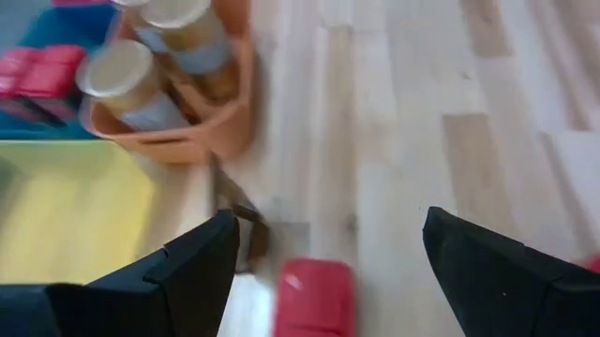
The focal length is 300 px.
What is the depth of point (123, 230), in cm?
30.7
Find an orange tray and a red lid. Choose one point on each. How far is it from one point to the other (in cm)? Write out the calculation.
Orange tray: at (221, 136), depth ≈ 27.9 cm
Red lid: at (47, 82), depth ≈ 29.7 cm
Difference in the image plane ≈ 18.7 cm
Depth difference = 29.7 - 27.9 = 1.8 cm
Total distance = √(difference in the image plane² + depth difference²) = √(18.7² + 1.8²) = 18.8 cm
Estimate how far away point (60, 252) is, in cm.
30.8
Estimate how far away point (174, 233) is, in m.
0.302
